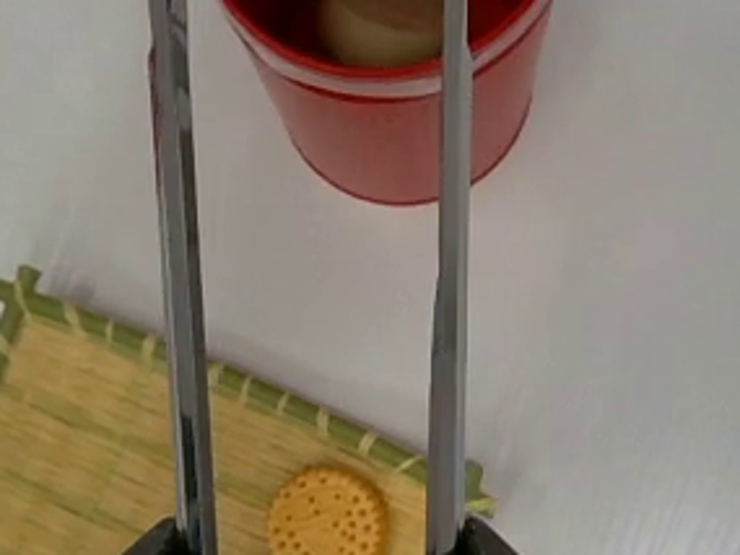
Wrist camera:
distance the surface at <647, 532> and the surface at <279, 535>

Around 14.7cm.

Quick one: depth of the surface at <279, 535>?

Around 39.4cm.

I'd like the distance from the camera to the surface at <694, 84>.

Around 42.9cm.

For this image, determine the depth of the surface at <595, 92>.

Around 43.2cm.

